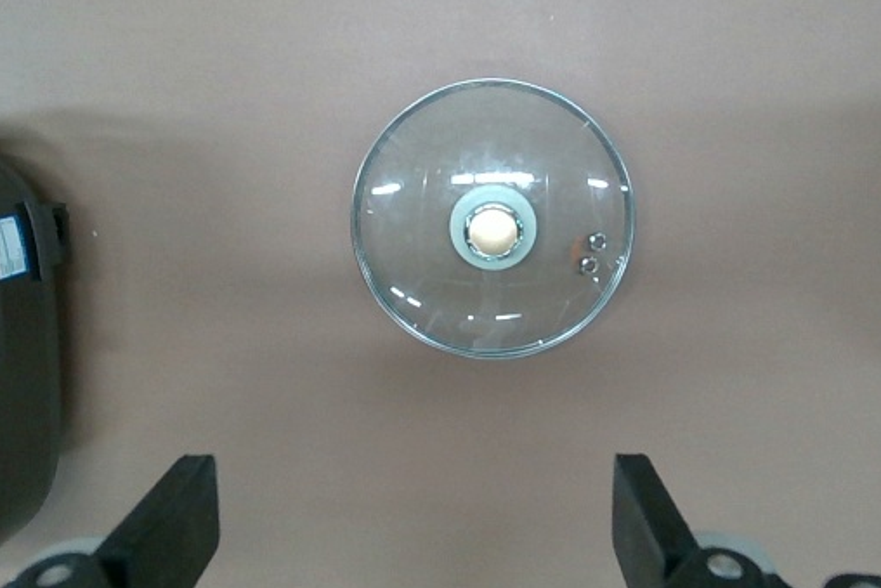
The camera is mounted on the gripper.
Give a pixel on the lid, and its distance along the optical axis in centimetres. (493,221), 51.4 cm
